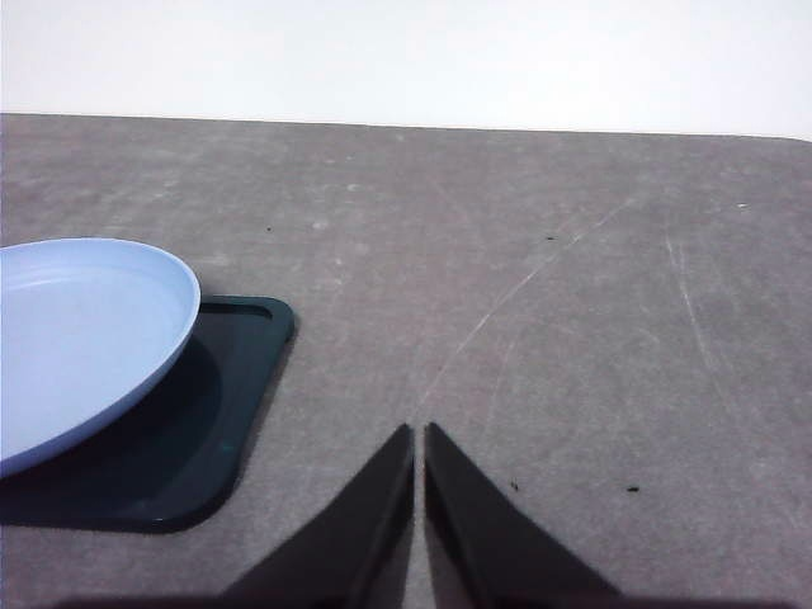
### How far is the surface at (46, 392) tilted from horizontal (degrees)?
1°

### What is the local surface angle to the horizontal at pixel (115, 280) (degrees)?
30°

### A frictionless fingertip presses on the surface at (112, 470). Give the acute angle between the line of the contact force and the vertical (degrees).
1°

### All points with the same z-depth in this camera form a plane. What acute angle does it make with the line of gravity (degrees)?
34°

